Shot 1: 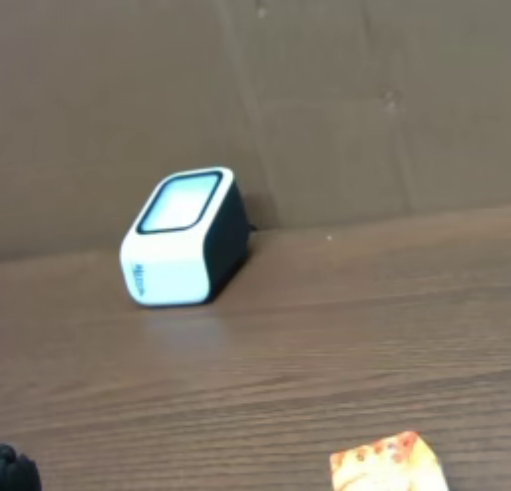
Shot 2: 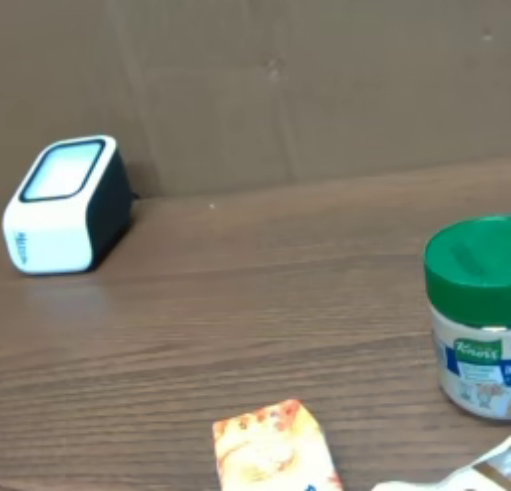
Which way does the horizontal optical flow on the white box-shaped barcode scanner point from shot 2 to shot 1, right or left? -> right
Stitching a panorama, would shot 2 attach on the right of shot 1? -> yes
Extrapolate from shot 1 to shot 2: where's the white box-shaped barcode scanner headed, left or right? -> left
